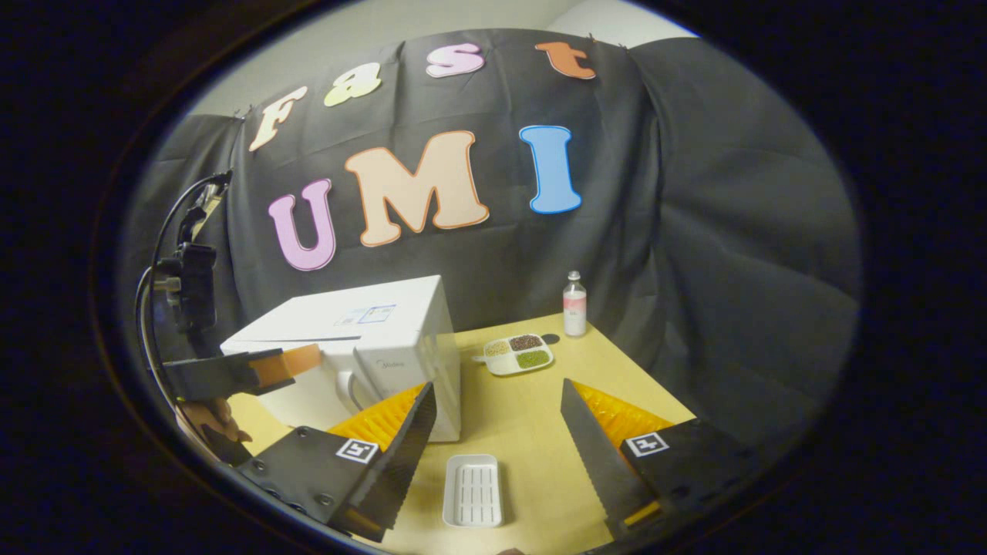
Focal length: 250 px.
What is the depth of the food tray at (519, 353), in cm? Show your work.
Actual size ≈ 16.2 cm
Edges: (482, 361), (548, 348)
Size in pixels = √((548 − 482)² + (361 − 348)²) = 67 px
Distance from the camera = focal length × actual size ÷ size in pixels = 250 × 16.2 ÷ 67 = 60.4 cm
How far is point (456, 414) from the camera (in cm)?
36.5
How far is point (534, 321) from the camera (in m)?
0.747
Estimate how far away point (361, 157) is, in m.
0.522
